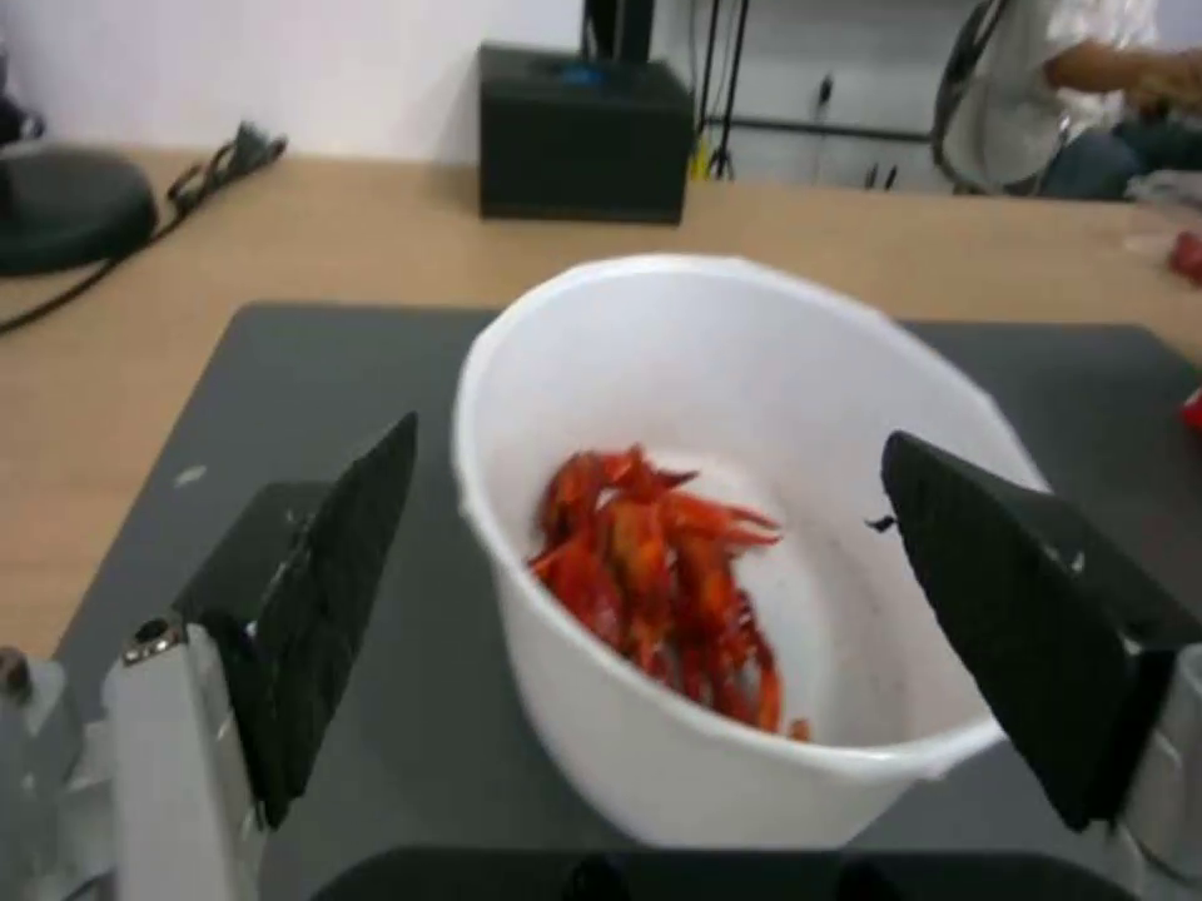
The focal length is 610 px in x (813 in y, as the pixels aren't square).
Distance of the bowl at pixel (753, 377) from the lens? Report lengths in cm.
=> 34.4 cm
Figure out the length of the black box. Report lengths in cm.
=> 19.8 cm
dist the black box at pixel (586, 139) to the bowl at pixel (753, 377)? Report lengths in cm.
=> 30.5 cm
